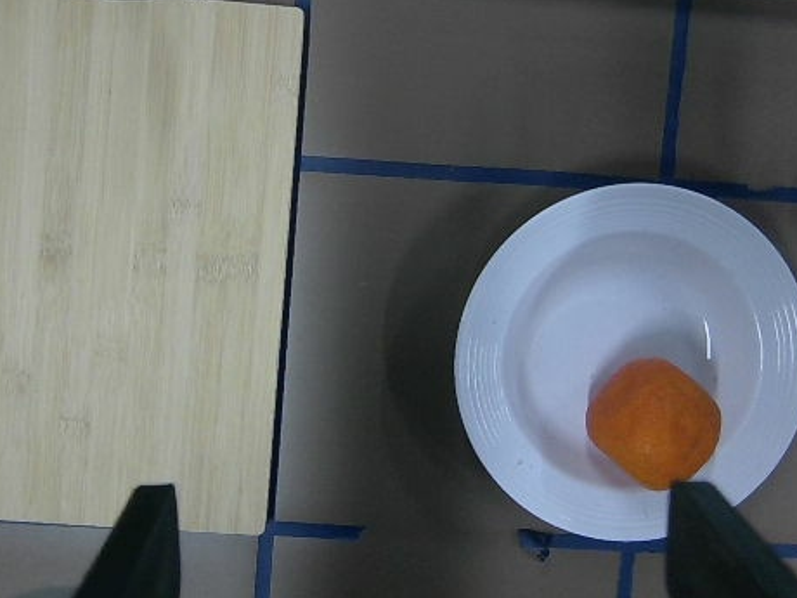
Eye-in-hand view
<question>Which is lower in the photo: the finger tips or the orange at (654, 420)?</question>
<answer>the finger tips</answer>
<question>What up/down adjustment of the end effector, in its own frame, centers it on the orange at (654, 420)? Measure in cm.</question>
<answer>9.3 cm down</answer>
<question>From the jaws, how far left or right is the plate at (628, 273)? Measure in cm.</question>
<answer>16.1 cm to the right</answer>
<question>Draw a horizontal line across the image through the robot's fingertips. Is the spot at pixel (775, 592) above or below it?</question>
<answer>below</answer>
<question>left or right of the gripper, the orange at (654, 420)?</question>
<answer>right</answer>
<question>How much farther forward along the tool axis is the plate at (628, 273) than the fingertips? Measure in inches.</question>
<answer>14.0 in</answer>
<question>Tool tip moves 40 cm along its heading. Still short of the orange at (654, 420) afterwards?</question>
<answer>no</answer>
